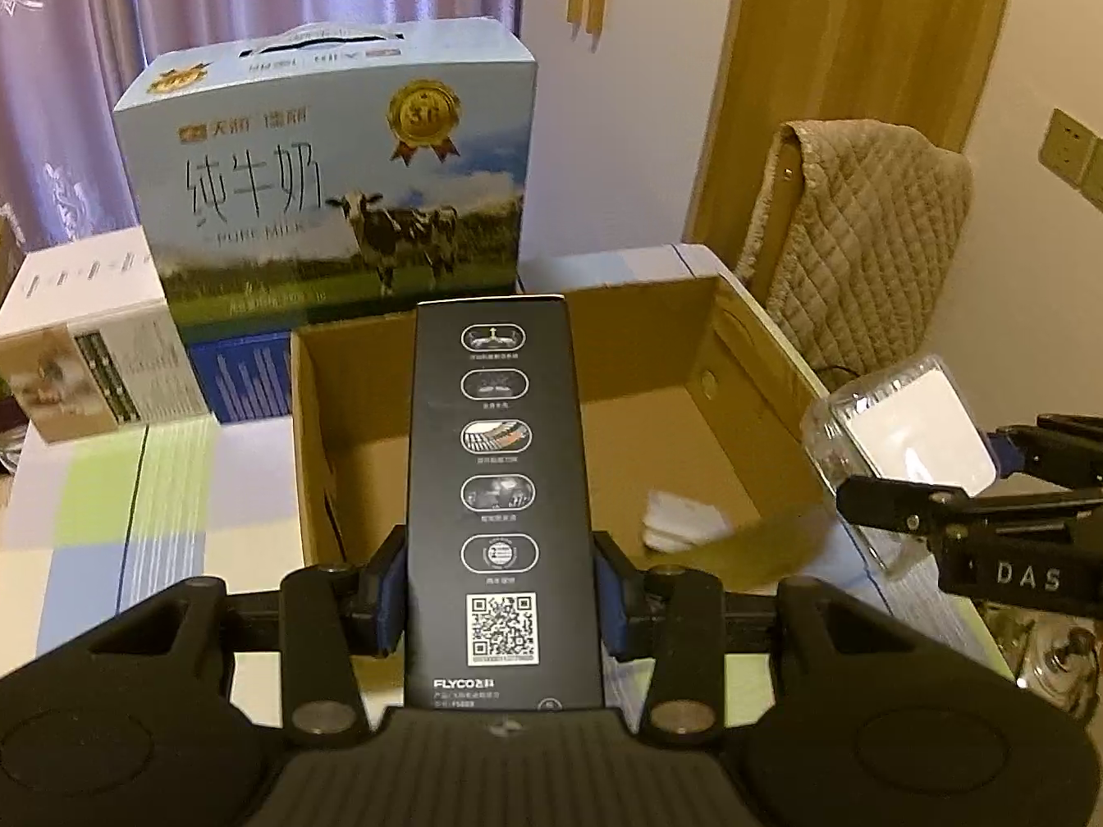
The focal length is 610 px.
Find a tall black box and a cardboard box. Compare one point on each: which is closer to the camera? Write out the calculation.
Tall black box: at (501, 556), depth ~ 13.0 cm
Cardboard box: at (313, 171), depth ~ 36.7 cm
Compare the depths: 13.0 < 36.7
Closer to the camera: tall black box
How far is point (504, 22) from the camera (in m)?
1.190
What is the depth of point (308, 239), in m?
0.401
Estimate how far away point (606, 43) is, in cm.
82.2
